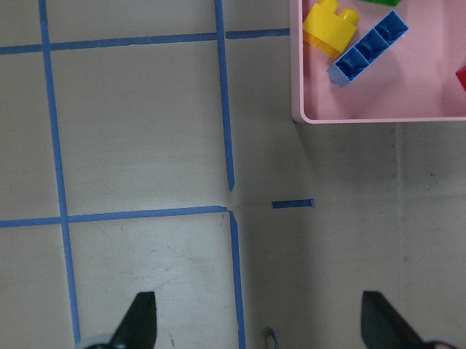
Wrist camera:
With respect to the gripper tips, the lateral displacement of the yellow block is 106 millimetres right.
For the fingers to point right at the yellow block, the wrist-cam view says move up.
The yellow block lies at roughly 431 millimetres from the camera.
